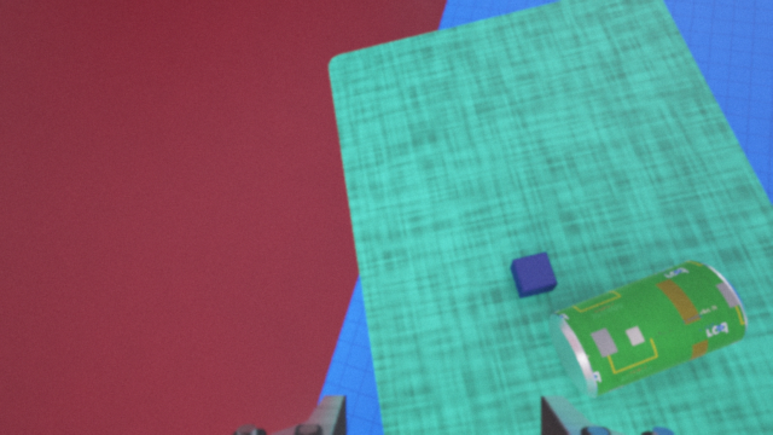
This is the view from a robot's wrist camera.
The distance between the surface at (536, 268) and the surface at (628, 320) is 3.2 in.
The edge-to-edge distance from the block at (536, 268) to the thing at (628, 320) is 0.8 in.
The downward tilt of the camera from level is 67°.
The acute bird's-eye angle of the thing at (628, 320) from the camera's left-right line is 20°.
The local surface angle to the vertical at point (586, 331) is 72°.
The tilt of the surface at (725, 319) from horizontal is 28°.
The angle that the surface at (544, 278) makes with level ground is 1°.
